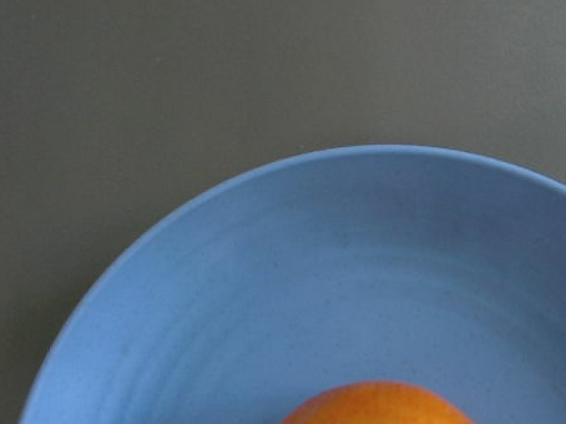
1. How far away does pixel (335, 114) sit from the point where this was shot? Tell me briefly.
0.225 m, roughly.
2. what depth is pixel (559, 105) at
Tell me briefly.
It's 0.211 m away.
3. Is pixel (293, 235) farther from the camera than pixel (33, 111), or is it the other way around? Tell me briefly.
That's pixel (33, 111).
